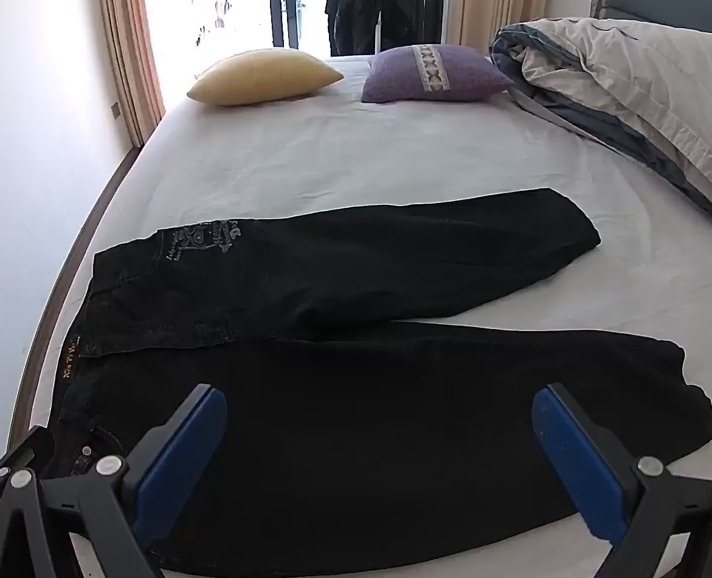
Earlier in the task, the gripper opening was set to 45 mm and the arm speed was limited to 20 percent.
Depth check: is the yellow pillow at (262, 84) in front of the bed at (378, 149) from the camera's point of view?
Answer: Nope.
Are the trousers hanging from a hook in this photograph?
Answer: No, they are not.
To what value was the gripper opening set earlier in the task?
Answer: 45 mm
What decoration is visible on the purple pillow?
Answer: It has a light-coloured patterned band running across it.
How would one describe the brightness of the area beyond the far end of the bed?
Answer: Very bright and overexposed
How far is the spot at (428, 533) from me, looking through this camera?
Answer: 25.2cm.
